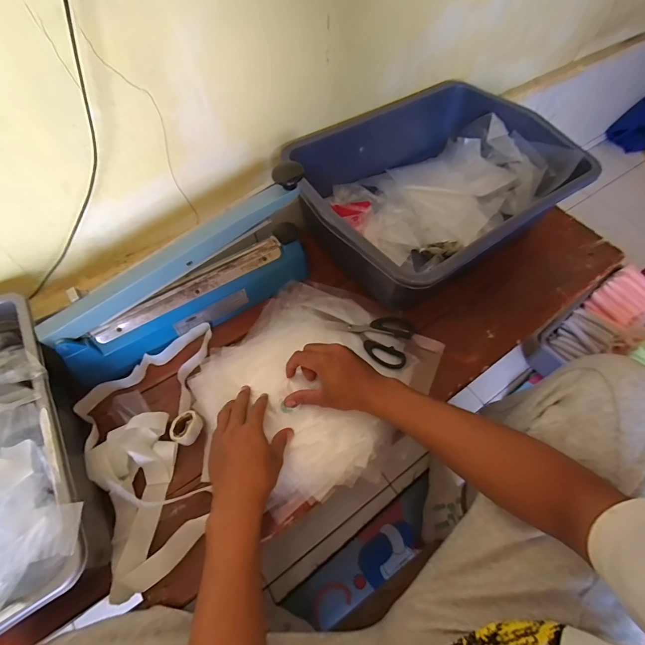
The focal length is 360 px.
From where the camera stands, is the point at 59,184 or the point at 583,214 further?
the point at 583,214

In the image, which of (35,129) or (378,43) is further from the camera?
(378,43)

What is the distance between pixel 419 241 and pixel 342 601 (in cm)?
68.5

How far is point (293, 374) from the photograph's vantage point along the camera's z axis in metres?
0.557

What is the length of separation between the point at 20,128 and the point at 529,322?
0.794m

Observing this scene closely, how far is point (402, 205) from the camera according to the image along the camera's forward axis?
0.738 metres

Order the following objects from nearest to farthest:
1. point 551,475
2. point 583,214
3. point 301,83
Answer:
point 551,475, point 301,83, point 583,214

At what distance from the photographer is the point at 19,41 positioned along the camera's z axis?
0.378 m

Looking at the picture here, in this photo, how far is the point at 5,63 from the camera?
0.381 metres

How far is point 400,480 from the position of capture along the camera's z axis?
0.769 metres

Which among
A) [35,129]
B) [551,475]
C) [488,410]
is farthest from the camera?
[488,410]

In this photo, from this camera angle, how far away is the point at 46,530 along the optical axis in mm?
344

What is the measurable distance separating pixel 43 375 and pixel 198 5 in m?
0.495

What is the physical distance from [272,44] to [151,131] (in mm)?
218

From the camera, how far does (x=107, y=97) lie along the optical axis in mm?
456

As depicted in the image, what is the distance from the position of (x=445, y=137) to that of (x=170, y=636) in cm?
99.9

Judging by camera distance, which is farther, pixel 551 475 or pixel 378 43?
pixel 378 43

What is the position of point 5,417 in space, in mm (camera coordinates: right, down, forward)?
(-333, 100, 378)

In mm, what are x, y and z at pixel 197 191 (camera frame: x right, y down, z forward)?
(-214, -224, 618)

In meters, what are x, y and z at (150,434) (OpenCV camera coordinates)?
(-0.234, 0.153, 0.489)

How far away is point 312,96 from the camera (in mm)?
615

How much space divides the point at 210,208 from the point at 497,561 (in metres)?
0.685

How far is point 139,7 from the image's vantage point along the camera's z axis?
41.6 cm
